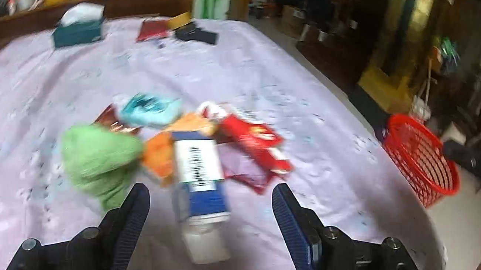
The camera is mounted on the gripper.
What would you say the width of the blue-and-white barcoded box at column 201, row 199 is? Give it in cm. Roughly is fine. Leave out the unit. 4
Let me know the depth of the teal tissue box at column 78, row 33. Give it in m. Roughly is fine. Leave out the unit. 0.48
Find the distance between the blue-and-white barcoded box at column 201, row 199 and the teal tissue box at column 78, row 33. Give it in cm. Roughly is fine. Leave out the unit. 54
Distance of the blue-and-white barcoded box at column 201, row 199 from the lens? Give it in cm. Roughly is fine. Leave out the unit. 18
